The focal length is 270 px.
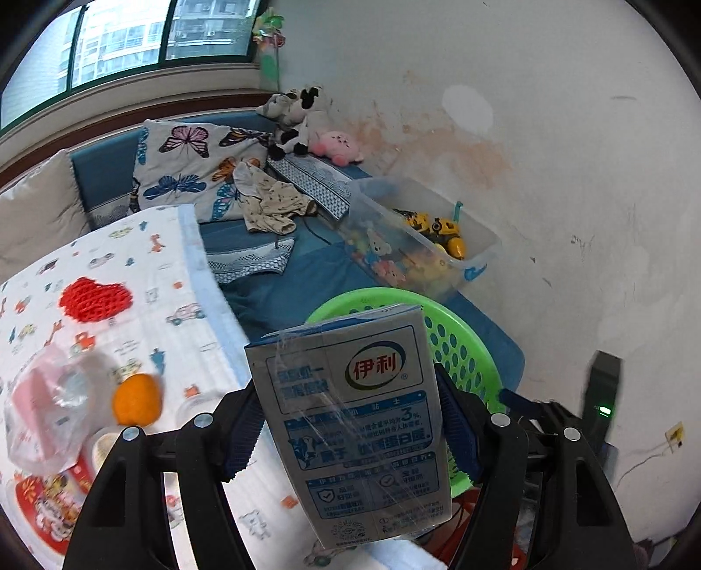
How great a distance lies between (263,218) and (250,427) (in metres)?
0.933

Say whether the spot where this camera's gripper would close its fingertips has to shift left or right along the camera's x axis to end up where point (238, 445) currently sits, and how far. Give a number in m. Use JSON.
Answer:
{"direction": "left", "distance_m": 0.035}

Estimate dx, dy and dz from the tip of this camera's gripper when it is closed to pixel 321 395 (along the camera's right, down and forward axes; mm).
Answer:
(-9, -2, -43)

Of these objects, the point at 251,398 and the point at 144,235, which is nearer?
the point at 251,398

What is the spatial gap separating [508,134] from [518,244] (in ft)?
1.138

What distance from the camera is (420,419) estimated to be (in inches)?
3.51

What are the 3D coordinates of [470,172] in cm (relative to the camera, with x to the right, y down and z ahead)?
(38.9, -40.5, 74.1)

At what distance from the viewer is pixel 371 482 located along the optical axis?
0.277ft

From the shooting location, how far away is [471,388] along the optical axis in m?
0.340

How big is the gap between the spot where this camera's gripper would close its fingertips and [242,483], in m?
0.157

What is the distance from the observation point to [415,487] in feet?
0.279

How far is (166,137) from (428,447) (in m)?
1.183

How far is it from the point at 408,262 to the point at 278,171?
2.479 feet

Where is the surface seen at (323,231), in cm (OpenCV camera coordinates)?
(-9.9, -25.1, 98.4)

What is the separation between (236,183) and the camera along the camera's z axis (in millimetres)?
904

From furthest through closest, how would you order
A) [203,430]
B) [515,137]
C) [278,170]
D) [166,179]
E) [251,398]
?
[278,170] → [166,179] → [515,137] → [251,398] → [203,430]

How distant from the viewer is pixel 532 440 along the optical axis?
65 mm

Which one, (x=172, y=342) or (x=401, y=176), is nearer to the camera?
(x=172, y=342)

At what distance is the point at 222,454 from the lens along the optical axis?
0.062 meters

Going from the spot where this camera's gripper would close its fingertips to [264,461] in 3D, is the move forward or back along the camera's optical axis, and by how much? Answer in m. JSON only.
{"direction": "forward", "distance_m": 0.064}

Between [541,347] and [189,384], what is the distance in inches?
38.00

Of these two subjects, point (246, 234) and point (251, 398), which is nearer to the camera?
point (251, 398)

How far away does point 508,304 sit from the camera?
80.1cm

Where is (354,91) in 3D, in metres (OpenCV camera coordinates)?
(0.022, -0.886, 0.910)

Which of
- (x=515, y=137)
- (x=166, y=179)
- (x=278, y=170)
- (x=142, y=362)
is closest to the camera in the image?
(x=142, y=362)

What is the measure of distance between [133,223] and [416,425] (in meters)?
0.529

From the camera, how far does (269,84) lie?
48.82 inches
